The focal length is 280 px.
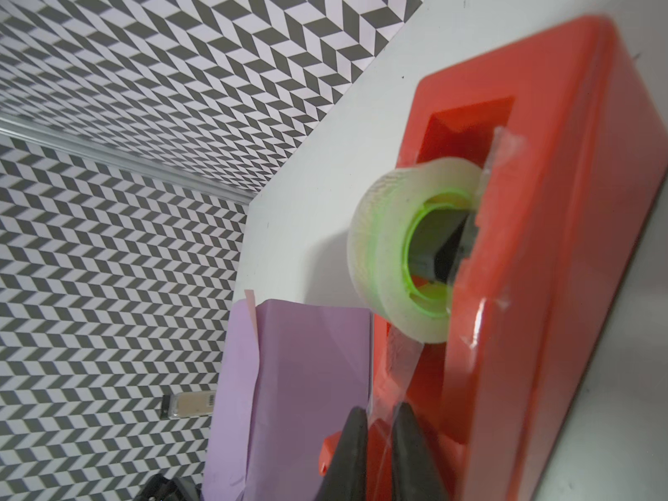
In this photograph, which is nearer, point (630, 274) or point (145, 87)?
point (630, 274)

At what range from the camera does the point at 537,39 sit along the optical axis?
0.205 feet

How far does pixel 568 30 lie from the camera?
56mm

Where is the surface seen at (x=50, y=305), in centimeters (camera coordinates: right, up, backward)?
(-56.6, -10.7, -64.7)

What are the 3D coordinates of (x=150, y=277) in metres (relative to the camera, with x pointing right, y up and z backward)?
(-0.430, -0.063, -0.730)

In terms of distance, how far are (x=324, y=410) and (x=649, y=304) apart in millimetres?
177

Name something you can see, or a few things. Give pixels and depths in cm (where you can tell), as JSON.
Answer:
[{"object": "clear tape strip", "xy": [399, 360]}, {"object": "paper", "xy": [304, 381], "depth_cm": 18.9}, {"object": "red tape dispenser", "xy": [573, 217], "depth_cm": 6.2}, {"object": "tape roll", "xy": [395, 256], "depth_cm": 7.3}]

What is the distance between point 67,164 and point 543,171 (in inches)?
34.91

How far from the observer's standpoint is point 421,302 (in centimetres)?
7.7

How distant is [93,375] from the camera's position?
660 mm

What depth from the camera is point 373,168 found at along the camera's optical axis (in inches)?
10.10

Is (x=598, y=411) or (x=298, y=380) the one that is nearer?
(x=598, y=411)

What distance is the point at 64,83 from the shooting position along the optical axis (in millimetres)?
500

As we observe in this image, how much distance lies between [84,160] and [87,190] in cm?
6.0

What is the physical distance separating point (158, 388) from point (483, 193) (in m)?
0.840

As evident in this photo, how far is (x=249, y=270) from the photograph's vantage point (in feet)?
2.240

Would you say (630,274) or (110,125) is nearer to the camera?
(630,274)

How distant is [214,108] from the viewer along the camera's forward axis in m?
0.483
